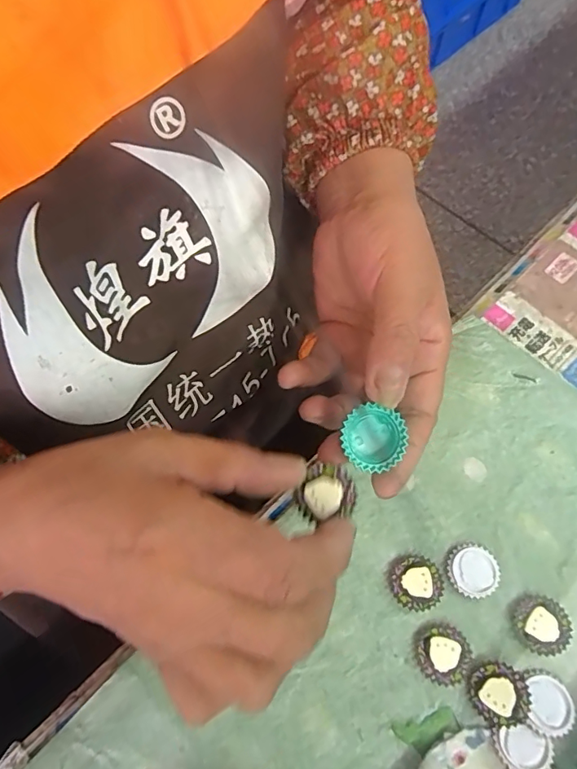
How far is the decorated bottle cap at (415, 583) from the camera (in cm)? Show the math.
Edge pixels: (415, 555), (415, 611)
Physical span ≈ 3.1 cm
Apparent span = 611 − 555 = 56 px
Focal length ≈ 490 px
Distance from the camera = focal length × physical span / apparent span = 490 × 3.1 / 56 = 27.1 cm
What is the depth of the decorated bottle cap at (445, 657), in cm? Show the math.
Edge pixels: (443, 622), (443, 685)
Physical span ≈ 3.3 cm
Apparent span = 685 − 622 = 63 px
Distance from the camera = focal length × physical span / apparent span = 490 × 3.3 / 63 = 25.7 cm
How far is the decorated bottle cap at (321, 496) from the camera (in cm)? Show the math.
Edge pixels: (318, 461), (318, 525)
Physical span ≈ 2.8 cm
Apparent span = 525 − 461 = 64 px
Distance from the camera = focal length × physical span / apparent span = 490 × 2.8 / 64 = 21.4 cm
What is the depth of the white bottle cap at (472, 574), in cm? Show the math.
Edge pixels: (472, 543), (472, 599)
Physical span ≈ 3.1 cm
Apparent span = 599 − 543 = 56 px
Distance from the camera = focal length × physical span / apparent span = 490 × 3.1 / 56 = 27.1 cm
